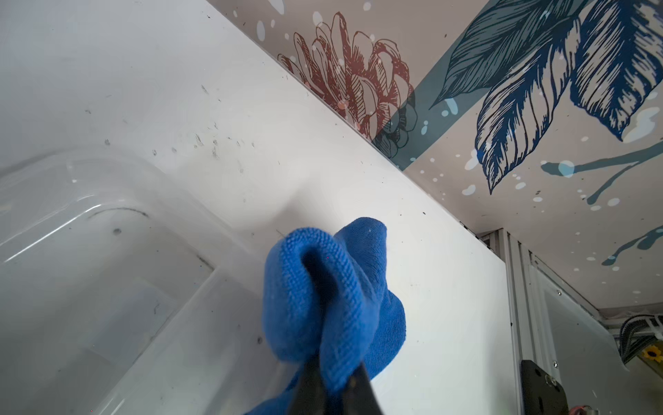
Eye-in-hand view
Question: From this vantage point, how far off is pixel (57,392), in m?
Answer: Around 0.132 m.

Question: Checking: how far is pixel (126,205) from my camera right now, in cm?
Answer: 18.9 cm, roughly.

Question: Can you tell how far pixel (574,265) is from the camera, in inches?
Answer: Around 17.8 in.

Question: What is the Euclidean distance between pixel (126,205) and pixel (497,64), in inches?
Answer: Roughly 17.9 in in a straight line.

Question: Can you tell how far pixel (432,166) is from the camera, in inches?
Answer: The camera is 17.7 in from pixel (432,166).

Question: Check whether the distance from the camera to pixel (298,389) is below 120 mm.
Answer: yes

